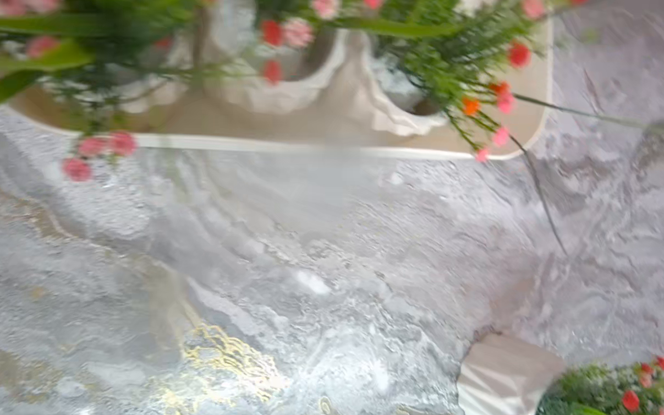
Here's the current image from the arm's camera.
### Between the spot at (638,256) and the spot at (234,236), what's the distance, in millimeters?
roughly 486 millimeters

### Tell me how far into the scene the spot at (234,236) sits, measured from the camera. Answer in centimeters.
roughly 28.2 centimeters

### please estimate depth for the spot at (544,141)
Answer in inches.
roughly 15.7 inches

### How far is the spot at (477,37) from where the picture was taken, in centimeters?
roughly 20.0 centimeters

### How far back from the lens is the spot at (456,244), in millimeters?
roughly 361 millimeters

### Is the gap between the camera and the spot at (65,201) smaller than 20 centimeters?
nope

